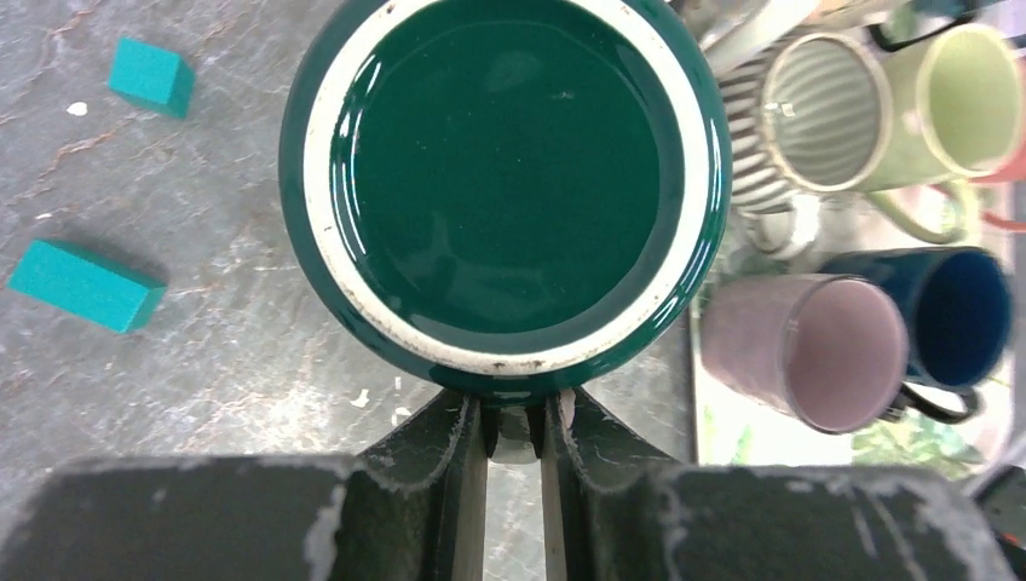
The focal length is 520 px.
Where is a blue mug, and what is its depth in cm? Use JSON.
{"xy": [945, 283], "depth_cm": 33.4}
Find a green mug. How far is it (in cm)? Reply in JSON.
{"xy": [952, 75], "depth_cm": 33.0}
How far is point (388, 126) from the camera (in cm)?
9.3
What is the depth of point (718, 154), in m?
0.088
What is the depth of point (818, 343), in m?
0.340
